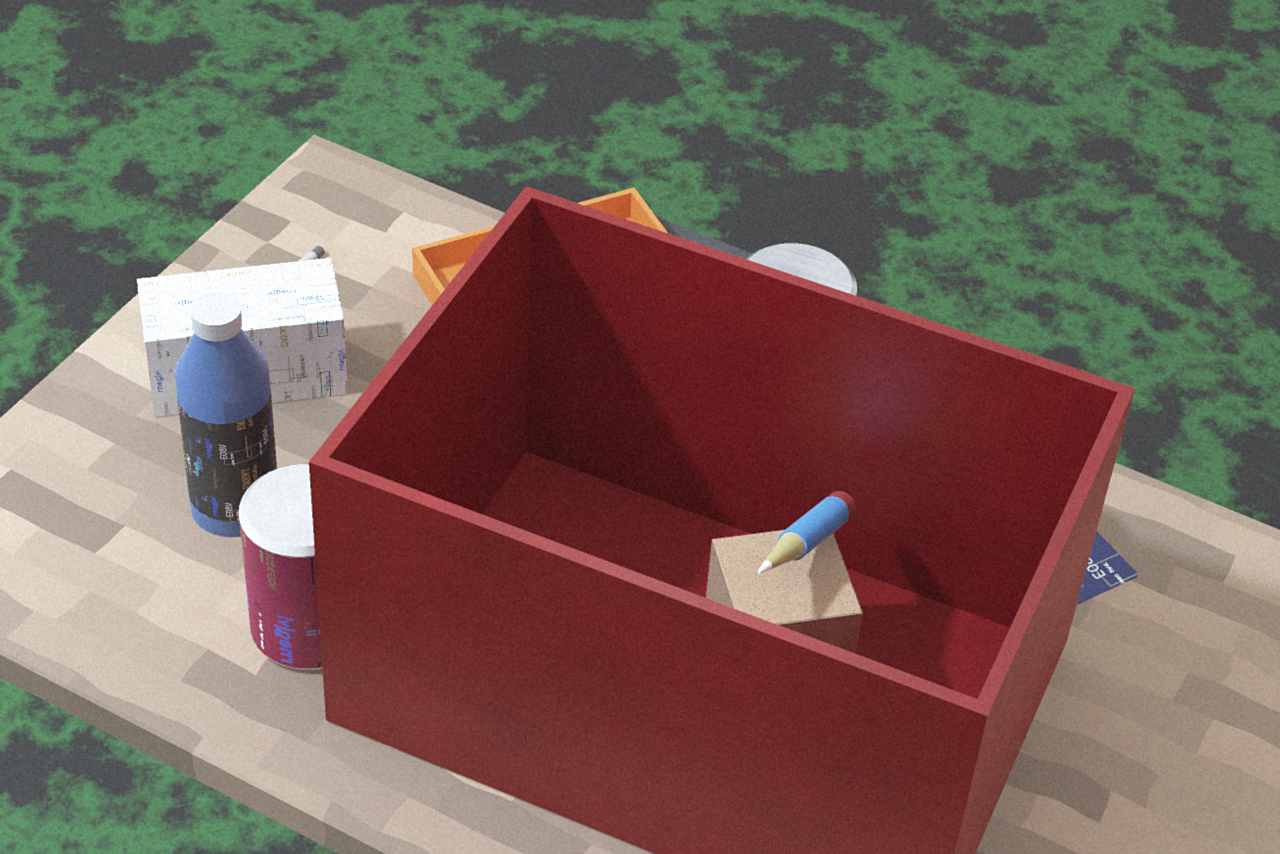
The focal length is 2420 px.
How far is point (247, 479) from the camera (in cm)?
150.7
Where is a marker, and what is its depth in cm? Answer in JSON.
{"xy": [811, 530], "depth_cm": 141.5}
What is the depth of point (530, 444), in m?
1.593
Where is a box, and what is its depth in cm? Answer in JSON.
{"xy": [272, 318], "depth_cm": 158.3}
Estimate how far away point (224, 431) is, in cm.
147.2
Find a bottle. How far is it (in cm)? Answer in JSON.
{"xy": [223, 413], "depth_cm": 146.2}
